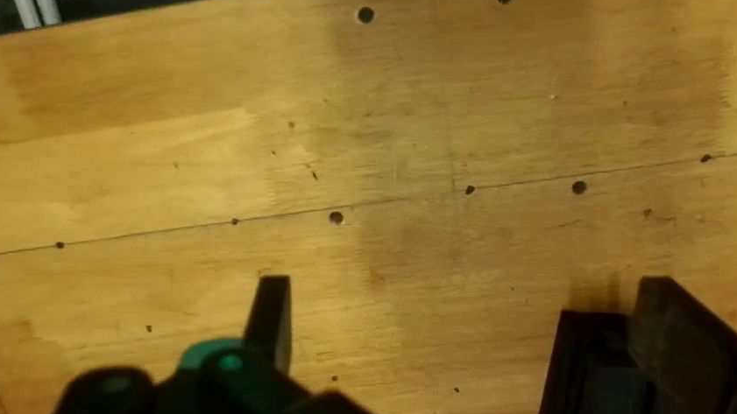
Input: between pixel x=227, y=167 and pixel x=131, y=405 which is further from camera
Answer in a sentence.
Output: The more distant is pixel x=227, y=167.
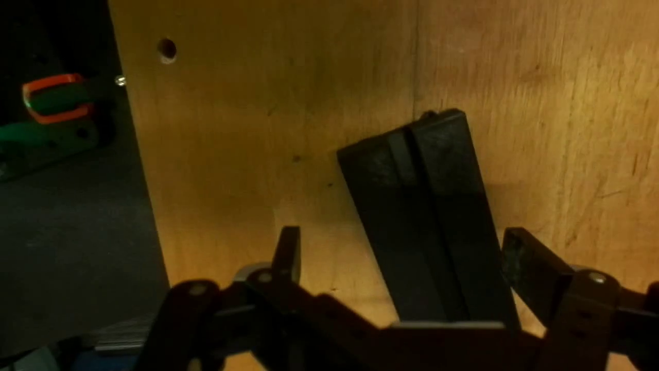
Input: between pixel x=416, y=21 and pixel x=636, y=257 which is further from camera
Answer in a sentence.
Output: The more distant is pixel x=636, y=257.
